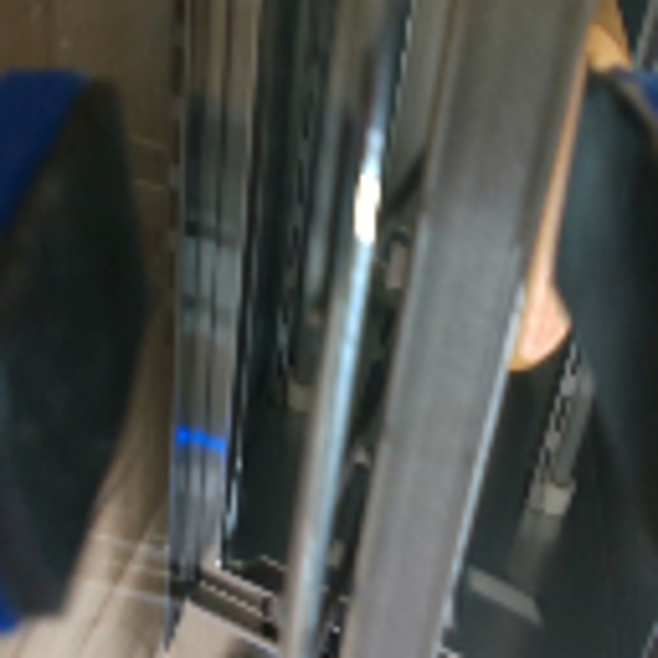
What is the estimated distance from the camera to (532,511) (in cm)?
32.2

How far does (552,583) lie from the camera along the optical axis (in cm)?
29.7

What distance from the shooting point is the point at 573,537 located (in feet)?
1.026

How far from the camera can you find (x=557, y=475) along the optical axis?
12.57 inches

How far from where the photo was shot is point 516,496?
0.326 metres

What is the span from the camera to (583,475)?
13.00 inches
